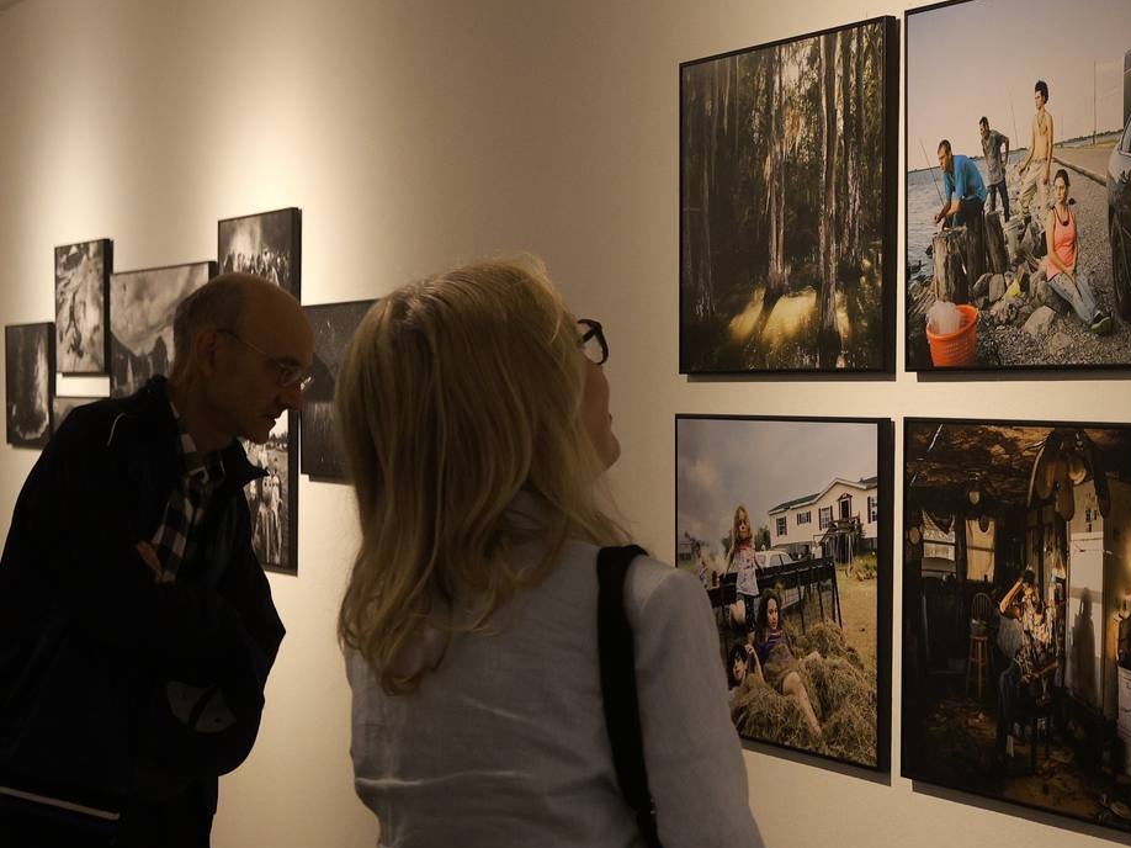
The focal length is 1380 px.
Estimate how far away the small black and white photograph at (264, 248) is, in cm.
418.4
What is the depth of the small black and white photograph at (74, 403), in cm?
531.6
